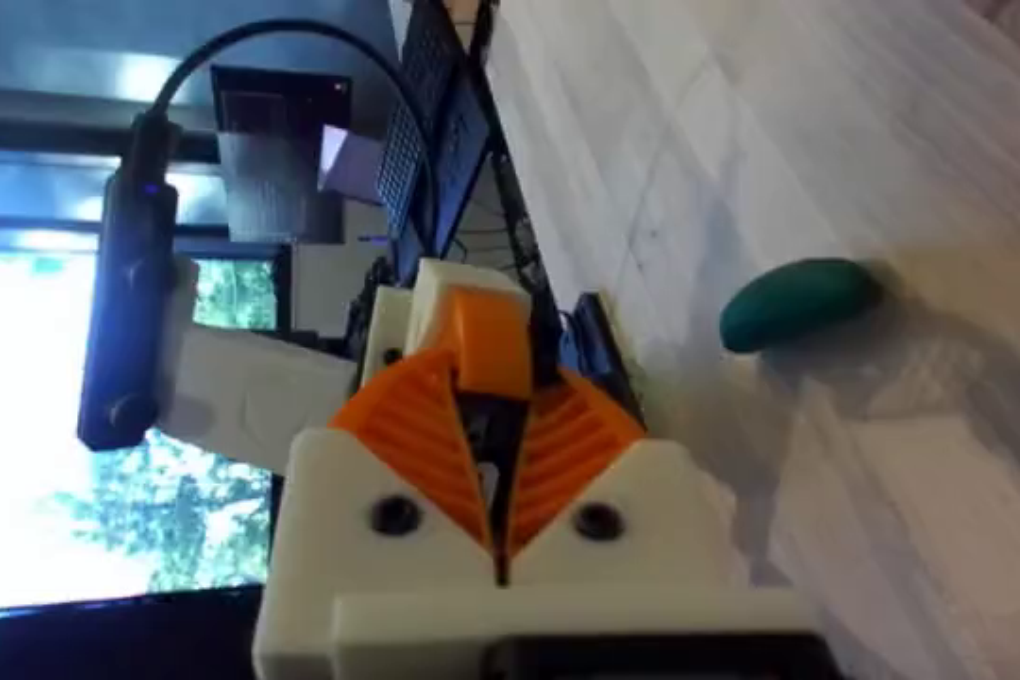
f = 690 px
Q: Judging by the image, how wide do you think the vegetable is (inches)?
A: approx. 1.2 in
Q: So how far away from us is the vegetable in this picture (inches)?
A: approx. 10.9 in
